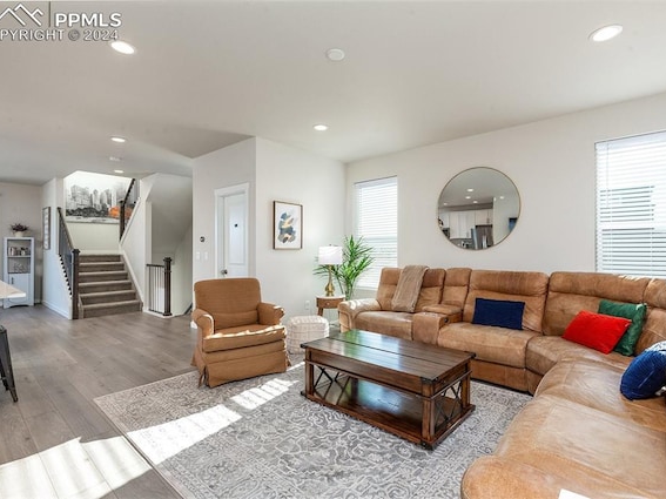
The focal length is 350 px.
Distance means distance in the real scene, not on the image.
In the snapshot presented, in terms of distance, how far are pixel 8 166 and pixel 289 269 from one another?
5689 millimetres

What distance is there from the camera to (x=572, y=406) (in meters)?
1.69

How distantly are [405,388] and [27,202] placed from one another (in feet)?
32.5

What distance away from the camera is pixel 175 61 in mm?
2774

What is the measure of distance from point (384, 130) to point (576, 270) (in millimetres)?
2699

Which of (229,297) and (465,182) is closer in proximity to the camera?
(229,297)

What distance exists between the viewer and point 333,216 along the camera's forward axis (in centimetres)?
567

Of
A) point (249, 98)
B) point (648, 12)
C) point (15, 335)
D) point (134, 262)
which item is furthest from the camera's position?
point (134, 262)

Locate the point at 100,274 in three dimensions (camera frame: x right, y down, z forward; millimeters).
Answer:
(-4800, 513, 7460)

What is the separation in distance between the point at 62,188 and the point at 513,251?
860cm

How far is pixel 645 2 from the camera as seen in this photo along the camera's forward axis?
6.52 ft

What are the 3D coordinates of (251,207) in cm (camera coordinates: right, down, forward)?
(-105, -55, 461)

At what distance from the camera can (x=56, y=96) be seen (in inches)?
136

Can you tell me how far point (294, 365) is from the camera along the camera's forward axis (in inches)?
150

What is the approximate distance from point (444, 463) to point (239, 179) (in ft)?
13.4

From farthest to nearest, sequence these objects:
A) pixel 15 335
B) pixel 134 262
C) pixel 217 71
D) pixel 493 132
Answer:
1. pixel 134 262
2. pixel 15 335
3. pixel 493 132
4. pixel 217 71

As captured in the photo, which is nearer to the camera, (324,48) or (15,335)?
(324,48)

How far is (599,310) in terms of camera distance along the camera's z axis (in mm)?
2971

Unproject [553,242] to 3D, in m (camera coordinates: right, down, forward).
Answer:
(2.49, -0.08, 3.79)

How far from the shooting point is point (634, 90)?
309 centimetres

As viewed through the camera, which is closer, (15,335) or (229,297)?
(229,297)

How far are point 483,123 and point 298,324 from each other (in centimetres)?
323

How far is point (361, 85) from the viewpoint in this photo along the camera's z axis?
122 inches
